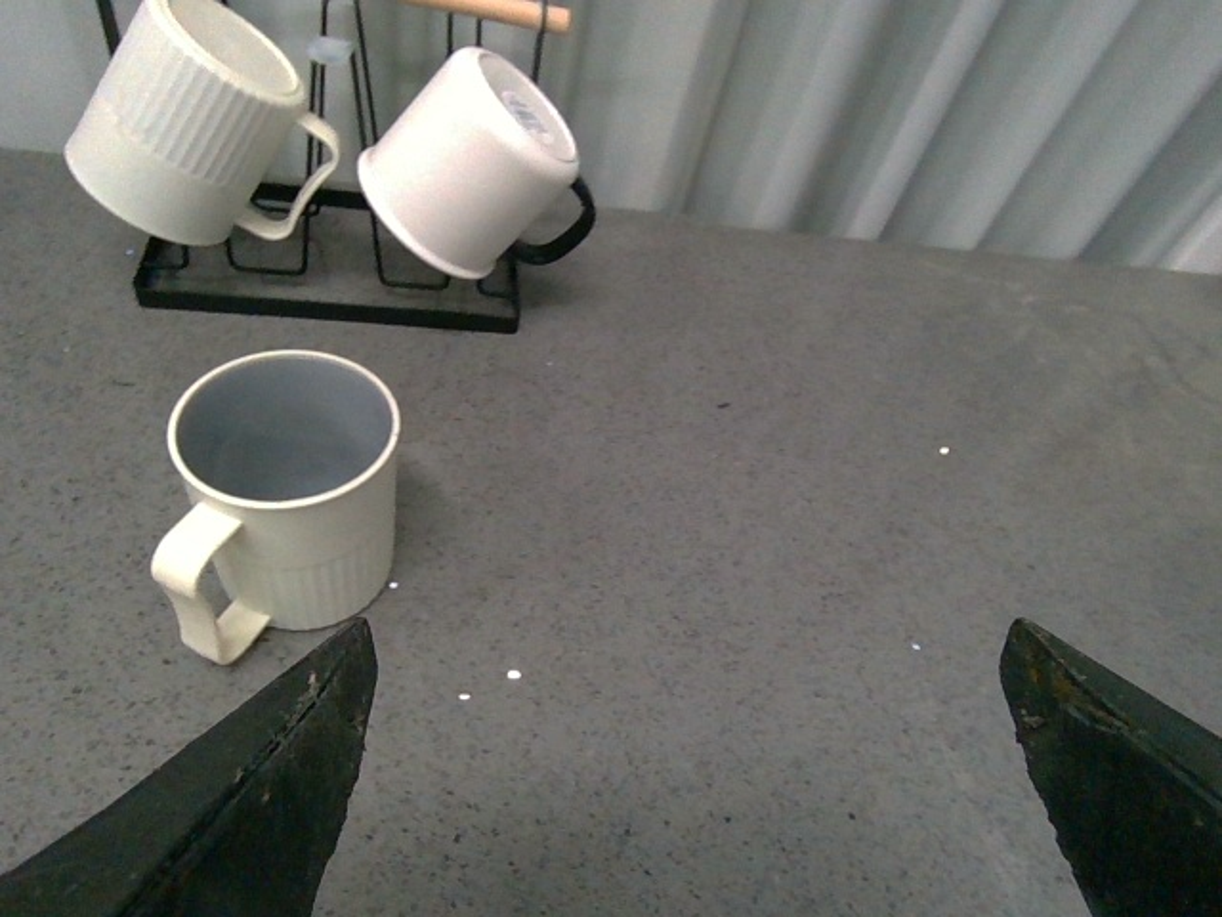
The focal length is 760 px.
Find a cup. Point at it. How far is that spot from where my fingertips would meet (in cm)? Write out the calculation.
Where the fingertips would meet: at (672, 638), depth ~ 10.0 cm
Cup: at (281, 440), depth ~ 33.3 cm
Forward = object depth - fingertip depth = 33.3 - 10.0 = 23.3 cm
Right of the fingertips ~ -15.3 cm
Down from the fingertips ~ -3.4 cm
Total distance = sqrt(forward**2 + right**2 + down**2) = sqrt(23.3**2 + (-15.3)**2 + (-3.4)**2) = 28.1 cm
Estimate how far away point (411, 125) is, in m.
0.388
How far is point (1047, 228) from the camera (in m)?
0.739
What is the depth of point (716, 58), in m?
0.581
